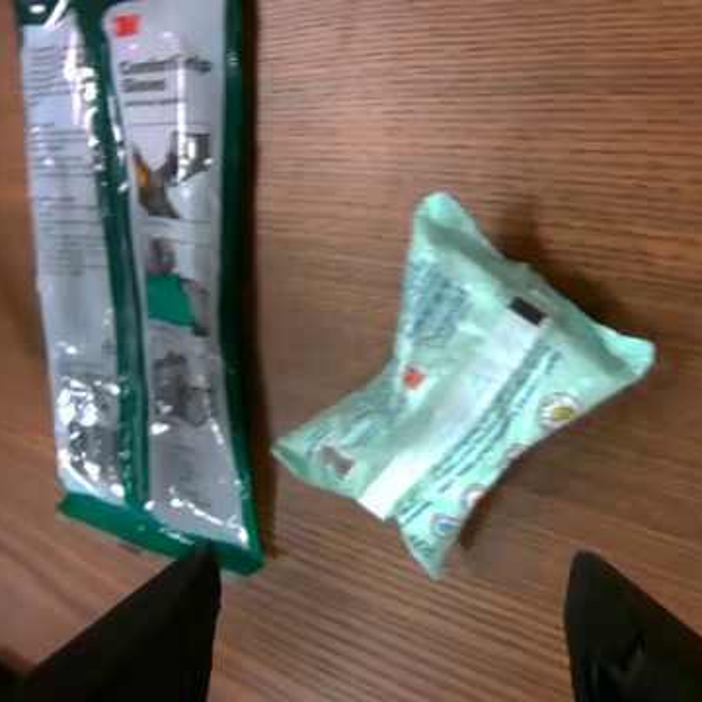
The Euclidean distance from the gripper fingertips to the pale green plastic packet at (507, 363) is 9.4 cm.
